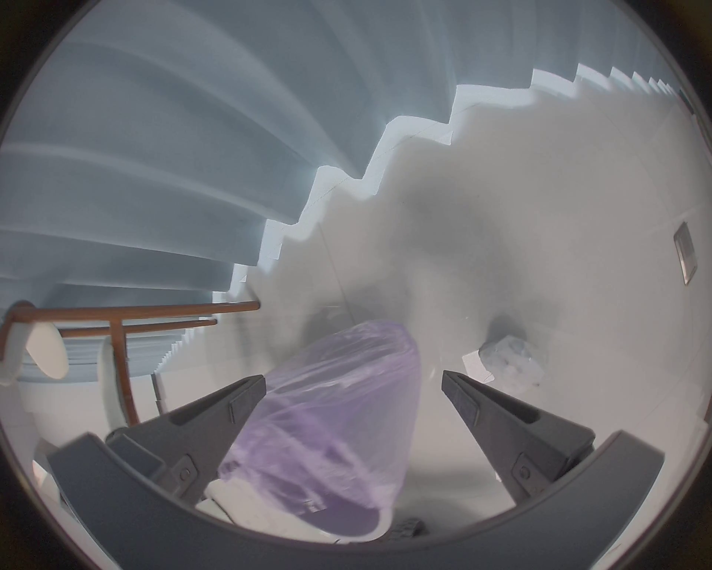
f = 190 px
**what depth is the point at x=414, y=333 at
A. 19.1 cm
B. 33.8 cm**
B. 33.8 cm

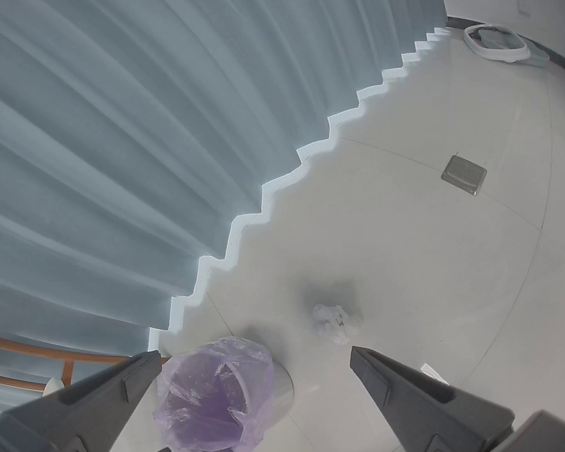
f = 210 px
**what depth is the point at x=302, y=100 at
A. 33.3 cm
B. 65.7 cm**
B. 65.7 cm

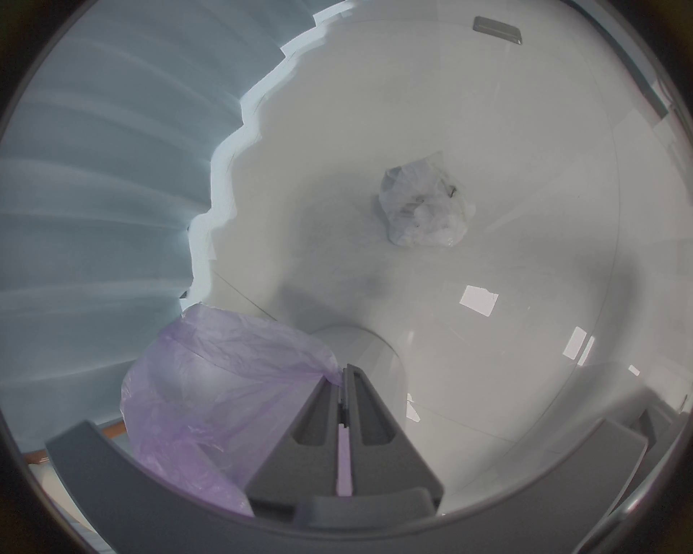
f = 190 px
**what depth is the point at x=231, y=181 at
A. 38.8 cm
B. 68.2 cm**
A. 38.8 cm

